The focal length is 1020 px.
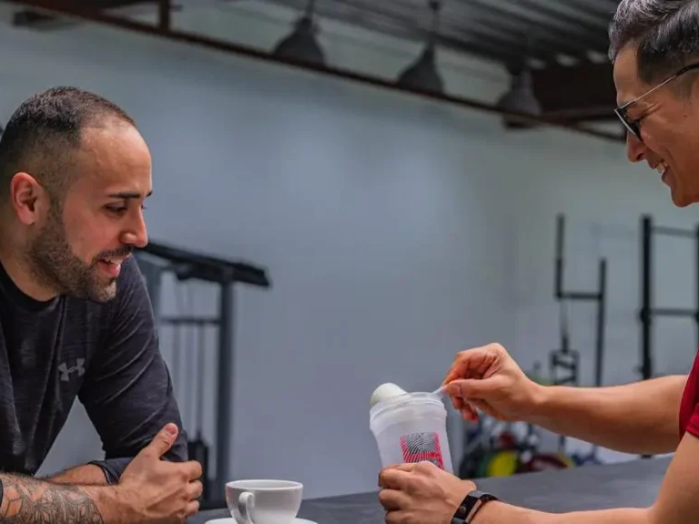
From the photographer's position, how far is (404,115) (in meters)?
6.69

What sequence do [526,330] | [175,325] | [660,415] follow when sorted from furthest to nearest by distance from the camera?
[526,330] → [175,325] → [660,415]

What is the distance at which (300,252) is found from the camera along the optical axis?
19.4ft

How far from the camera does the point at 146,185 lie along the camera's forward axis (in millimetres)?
1810

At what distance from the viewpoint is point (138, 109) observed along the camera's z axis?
509cm

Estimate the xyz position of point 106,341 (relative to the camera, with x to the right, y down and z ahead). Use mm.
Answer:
(-466, 153, 1953)

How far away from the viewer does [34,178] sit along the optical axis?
1760 millimetres

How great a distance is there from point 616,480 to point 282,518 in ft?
2.96

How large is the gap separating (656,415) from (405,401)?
1.87 feet

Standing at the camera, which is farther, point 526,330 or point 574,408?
point 526,330

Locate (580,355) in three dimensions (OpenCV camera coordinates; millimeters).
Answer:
(1814, 734, 8076)

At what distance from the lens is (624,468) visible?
2.27 meters

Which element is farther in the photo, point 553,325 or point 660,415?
point 553,325

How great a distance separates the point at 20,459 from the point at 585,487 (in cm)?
106

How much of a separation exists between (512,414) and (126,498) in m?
0.70

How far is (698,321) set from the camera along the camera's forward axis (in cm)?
596

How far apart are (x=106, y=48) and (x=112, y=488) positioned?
12.2 ft

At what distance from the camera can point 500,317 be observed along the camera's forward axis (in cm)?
743

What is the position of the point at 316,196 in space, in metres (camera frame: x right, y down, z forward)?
(-0.20, -0.38, 6.03)

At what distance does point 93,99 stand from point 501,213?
5813mm

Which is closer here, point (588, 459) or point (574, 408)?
point (574, 408)

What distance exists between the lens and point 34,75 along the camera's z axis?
15.5ft

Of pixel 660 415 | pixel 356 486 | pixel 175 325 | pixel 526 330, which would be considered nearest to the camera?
pixel 660 415
